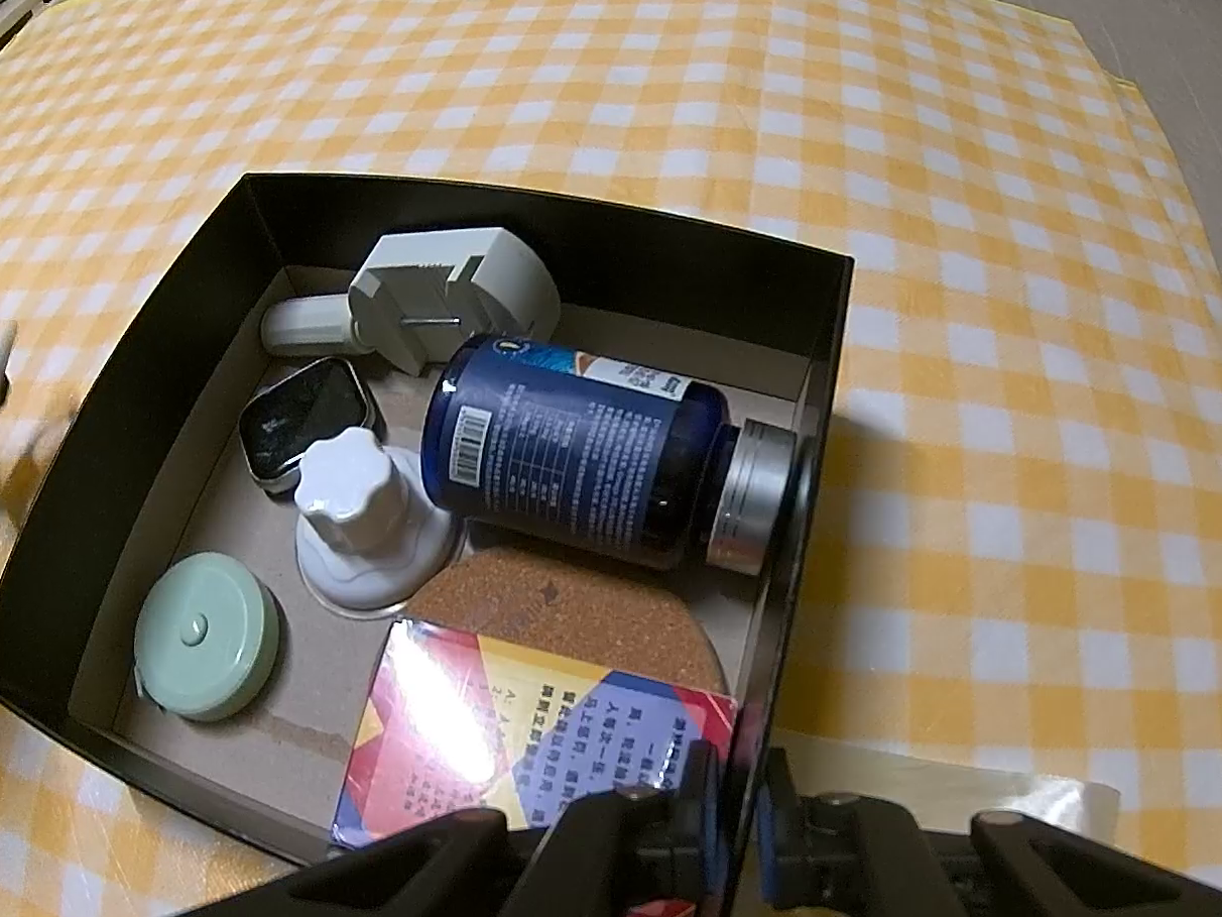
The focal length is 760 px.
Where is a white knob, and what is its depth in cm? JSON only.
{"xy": [360, 503], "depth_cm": 18.5}
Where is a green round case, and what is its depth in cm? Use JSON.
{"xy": [204, 640], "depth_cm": 19.3}
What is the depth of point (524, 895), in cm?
6.8
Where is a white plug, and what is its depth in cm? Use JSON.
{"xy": [461, 292], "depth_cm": 20.6}
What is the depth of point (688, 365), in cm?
24.6
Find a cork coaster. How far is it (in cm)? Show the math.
Location: (562, 614)
Opposite edges: (432, 579), (711, 640)
Size in pixels = √((711 − 432)² + (640 − 579)²) = 286 px
True size ≈ 8.1 cm
Depth = focal length × true size ÷ size in pixels = 760 × 8.1 ÷ 286 = 21.5 cm
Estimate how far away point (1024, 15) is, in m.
0.466
